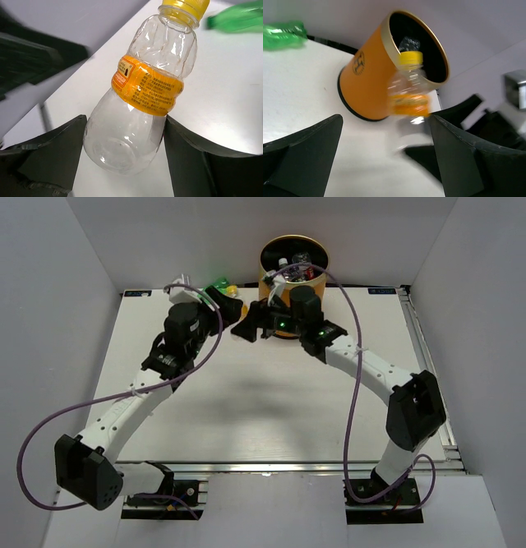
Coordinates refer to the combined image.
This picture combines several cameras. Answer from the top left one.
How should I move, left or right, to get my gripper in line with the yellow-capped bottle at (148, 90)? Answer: The lateral correction needed for the yellow-capped bottle at (148, 90) is to the right.
